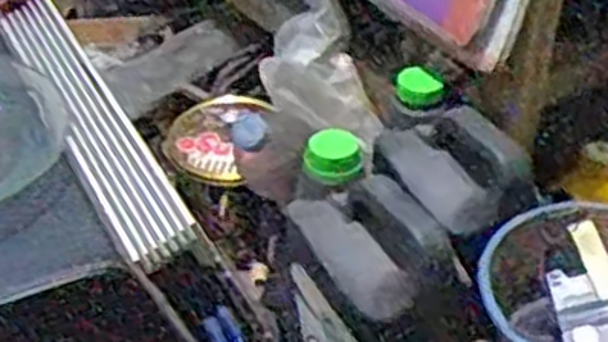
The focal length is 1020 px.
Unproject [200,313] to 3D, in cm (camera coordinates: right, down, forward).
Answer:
(-8.4, 11.6, 82.9)

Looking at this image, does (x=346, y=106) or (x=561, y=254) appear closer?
(x=561, y=254)

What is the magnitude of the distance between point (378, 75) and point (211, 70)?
1.088 ft

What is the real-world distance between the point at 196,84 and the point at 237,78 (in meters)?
0.06

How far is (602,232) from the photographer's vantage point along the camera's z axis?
36.65 inches

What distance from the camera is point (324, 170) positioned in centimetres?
96.7

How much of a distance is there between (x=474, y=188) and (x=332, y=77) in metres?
0.21

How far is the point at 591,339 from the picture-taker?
86.7 cm

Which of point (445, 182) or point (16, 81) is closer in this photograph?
point (16, 81)

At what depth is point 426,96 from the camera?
105.2 cm

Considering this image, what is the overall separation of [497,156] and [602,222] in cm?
14.2

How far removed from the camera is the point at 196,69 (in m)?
1.46

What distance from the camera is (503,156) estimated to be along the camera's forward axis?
1.04m

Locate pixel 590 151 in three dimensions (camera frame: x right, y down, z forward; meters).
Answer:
(0.307, -0.020, 1.122)

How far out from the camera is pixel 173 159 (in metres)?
1.23

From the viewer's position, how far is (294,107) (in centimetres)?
117.6

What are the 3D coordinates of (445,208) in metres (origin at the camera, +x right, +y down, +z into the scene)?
(0.146, 0.039, 1.073)

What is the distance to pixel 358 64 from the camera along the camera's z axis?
117.0 centimetres

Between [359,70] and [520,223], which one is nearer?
[520,223]

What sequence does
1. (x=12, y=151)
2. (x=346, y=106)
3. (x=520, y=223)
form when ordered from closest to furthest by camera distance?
(x=12, y=151)
(x=520, y=223)
(x=346, y=106)

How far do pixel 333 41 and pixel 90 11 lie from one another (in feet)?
2.45

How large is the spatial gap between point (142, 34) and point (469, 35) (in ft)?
2.38

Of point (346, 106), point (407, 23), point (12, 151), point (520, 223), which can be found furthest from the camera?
point (346, 106)
